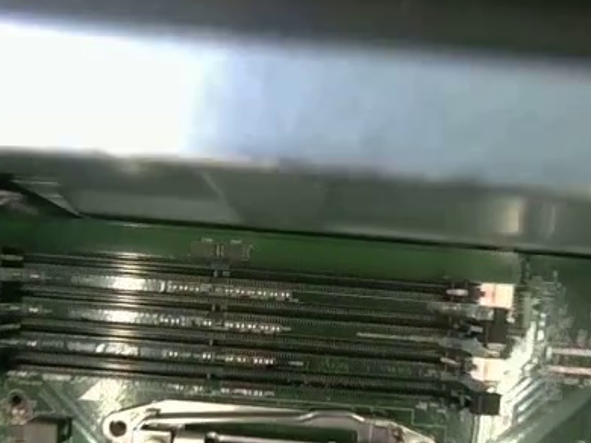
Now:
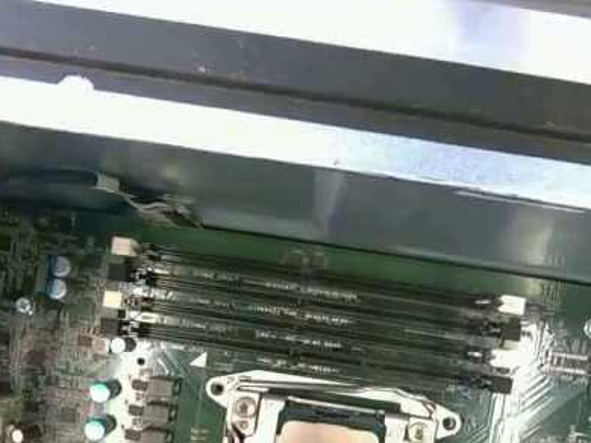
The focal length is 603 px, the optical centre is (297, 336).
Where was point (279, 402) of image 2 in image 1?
[198, 442]
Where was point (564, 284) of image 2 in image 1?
[562, 259]
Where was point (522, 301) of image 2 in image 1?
[508, 288]
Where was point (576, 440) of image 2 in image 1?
out of view
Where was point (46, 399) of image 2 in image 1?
out of view
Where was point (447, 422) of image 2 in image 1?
out of view
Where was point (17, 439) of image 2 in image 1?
out of view
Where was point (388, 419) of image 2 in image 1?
out of view
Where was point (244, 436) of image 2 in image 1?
out of view
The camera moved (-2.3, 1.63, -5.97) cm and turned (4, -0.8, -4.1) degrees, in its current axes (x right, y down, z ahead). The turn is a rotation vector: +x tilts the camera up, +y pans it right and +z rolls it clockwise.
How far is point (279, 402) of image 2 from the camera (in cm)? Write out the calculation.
Same point in image 1: (198, 442)
Lens distortion: small
With the camera's turn undone = (198, 442) rotated by (-4, 0.8, 4.1) degrees = (196, 478)
Parallax in x = 196 - 279 = -83 px
Pixels from centre = 196 - 297 = -101 px
Depth = (focal length * move right - pixels from centre * move ahead) / parallax = (603 * (-2.3) - (-101) * (-5.97)) / (-83) = (-1386.9 - 602.97) / (-83) = -1989.87 / (-83) = 24.0 cm
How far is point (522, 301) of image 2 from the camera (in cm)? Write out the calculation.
Same point in image 1: (508, 288)
Lens distortion: small
With the camera's turn undone = (508, 288) rotated by (-4, 0.8, 4.1) degrees = (518, 346)
Parallax in y = 346 - 301 = 45 px
Pixels from centre = 346 - 336 = 10 px
Depth = (focal length * move down - pixels from centre * move ahead) / parallax = (603 * 1.63 - 10 * (-5.97)) / 45 = (982.89 - (-59.7)) / 45 = 1042.59 / 45 = 23.2 cm
